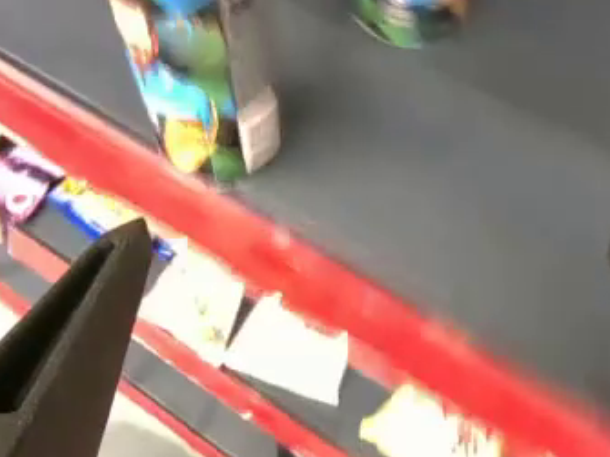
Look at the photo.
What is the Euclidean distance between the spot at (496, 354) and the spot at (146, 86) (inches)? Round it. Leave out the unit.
7
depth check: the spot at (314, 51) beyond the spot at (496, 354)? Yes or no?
yes
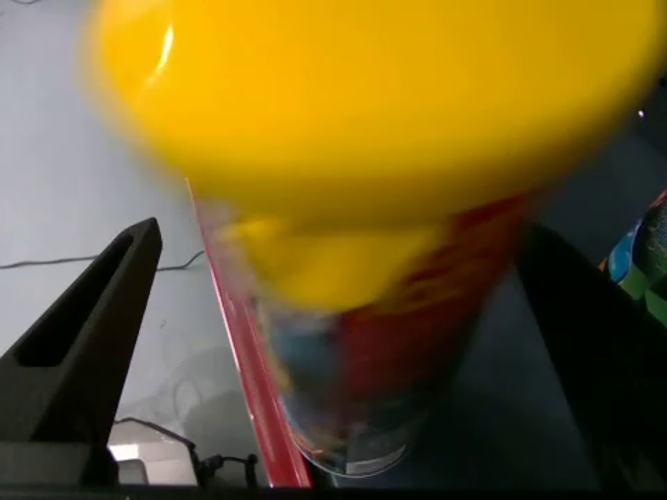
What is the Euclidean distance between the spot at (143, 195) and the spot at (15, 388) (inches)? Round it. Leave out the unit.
54
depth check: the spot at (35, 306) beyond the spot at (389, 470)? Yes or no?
yes
